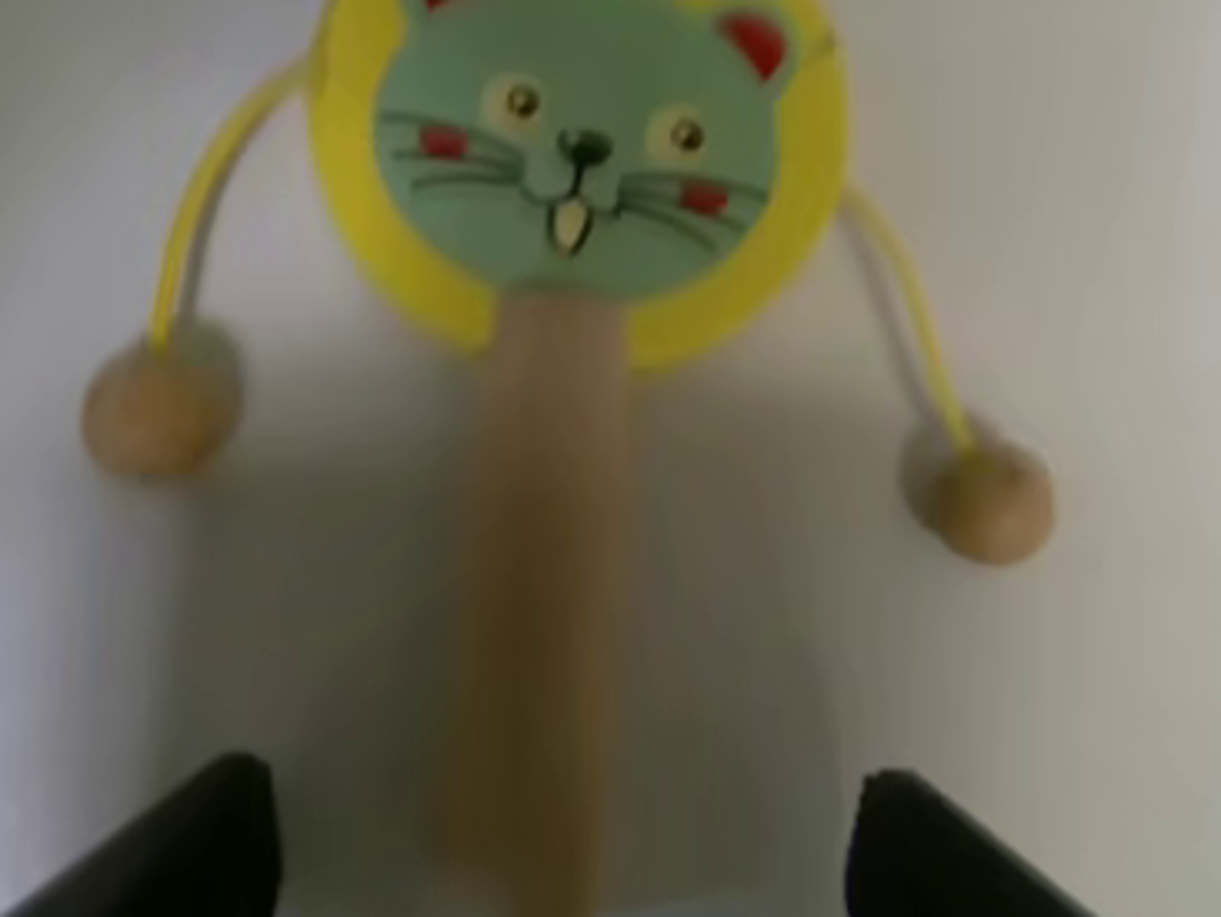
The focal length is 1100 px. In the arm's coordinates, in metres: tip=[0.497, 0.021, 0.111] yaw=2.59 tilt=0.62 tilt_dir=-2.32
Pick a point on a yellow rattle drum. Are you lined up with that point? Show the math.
Yellow rattle drum: pixel (575, 118)
Spot straight below the gripper: (553, 762)
Offset right in the image ≈ 0.000 m
Offset up in the image ≈ 0.065 m
Image right, in the arm's axes = (cos(yaw), sin(yaw)) = (cos(2.59), sin(2.59)) = (-0.852, 0.524)
Image up, in the arm's axes = (-sin(yaw), cos(yaw)) = (-0.524, -0.852)
Move = offset right · image right + offset up · image up = 0.000 · (-0.852, 0.524) + 0.065 · (-0.524, -0.852) = (-0.034, -0.055) m
New position = tip + move = (0.497, 0.021) + (-0.034, -0.055) = (0.463, -0.034) m
Distance to move = √((-0.034)² + (-0.055)²) = 0.065 m
Lined up (within 0.02 m)? 0.065 ≥ 0.02, so no
